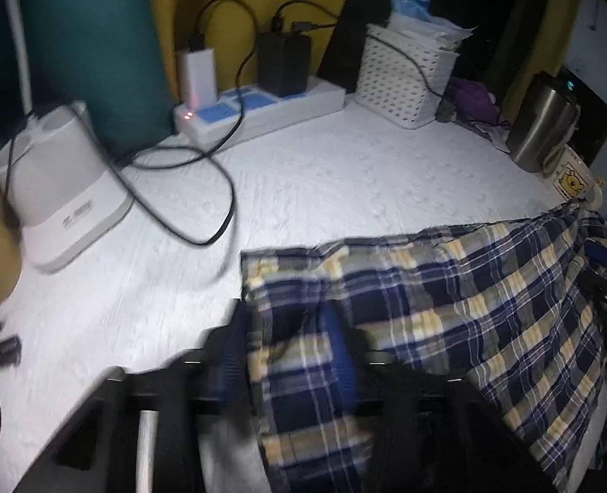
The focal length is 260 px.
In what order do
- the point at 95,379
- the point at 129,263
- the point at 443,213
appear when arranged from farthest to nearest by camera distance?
1. the point at 443,213
2. the point at 129,263
3. the point at 95,379

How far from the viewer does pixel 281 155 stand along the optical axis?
0.219 meters

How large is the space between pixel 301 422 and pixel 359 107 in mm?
341

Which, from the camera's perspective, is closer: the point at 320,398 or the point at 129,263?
the point at 320,398

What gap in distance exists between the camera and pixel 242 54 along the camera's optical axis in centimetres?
20.5

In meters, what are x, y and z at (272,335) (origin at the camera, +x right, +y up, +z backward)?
(-0.013, -0.039, -0.110)

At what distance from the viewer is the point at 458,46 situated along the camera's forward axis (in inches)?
8.36

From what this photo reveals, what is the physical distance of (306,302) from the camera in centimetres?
11.9

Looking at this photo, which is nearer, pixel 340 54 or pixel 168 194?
pixel 168 194

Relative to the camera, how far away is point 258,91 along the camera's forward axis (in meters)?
0.236

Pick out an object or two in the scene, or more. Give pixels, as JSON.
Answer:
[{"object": "loose black cable", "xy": [233, 199]}]

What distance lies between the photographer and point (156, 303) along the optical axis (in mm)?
128

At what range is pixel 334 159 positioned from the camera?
225 millimetres

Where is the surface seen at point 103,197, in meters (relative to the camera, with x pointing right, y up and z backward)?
(-0.148, 0.036, -0.151)

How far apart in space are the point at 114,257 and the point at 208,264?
67 mm

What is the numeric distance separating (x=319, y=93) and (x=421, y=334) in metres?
0.256

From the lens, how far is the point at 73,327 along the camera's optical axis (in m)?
0.105

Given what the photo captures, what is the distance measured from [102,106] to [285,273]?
0.190 metres
